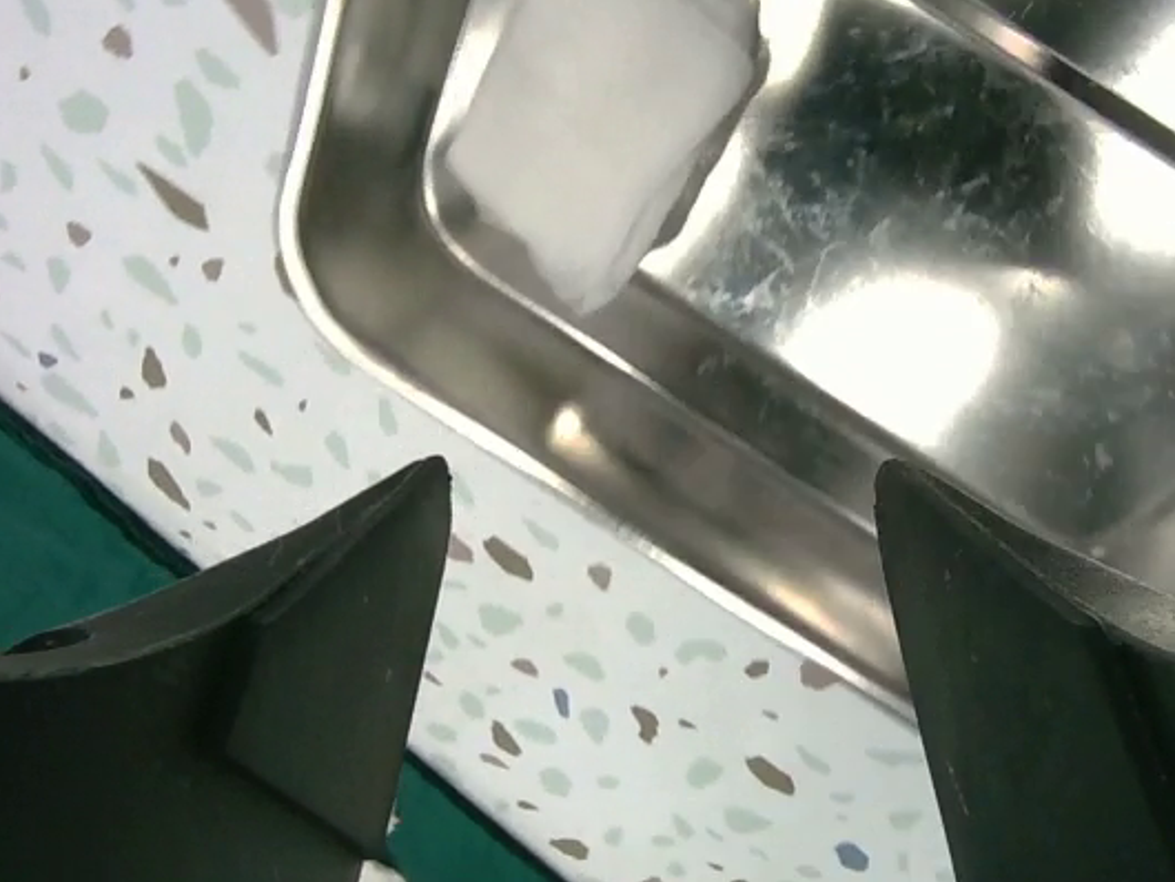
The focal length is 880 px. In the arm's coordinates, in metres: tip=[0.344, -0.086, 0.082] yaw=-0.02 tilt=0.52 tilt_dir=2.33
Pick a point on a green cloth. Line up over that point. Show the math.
Green cloth: at (43, 550)
Going straight down, the gripper lands at: (778, 311)
Offset right in the picture ≈ -0.340 m
Offset up in the picture ≈ -0.180 m
Picture right, in the arm's axes = (cos(yaw), sin(yaw)) = (cos(-0.02), sin(-0.02)) = (1.000, -0.020)
Picture up, in the arm's axes = (-sin(yaw), cos(yaw)) = (0.020, 1.000)
Move = offset right · picture right + offset up · picture up = -0.340 · (1.000, -0.020) + (-0.180) · (0.020, 1.000) = (-0.344, -0.173) m
New position = tip + move = (0.344, -0.086) + (-0.344, -0.173) = (0.000, -0.259) m
Distance to move = √((-0.344)² + (-0.173)²) = 0.385 m
Lined up to begin with (within 0.02 m)? 0.385 ≥ 0.02, so no
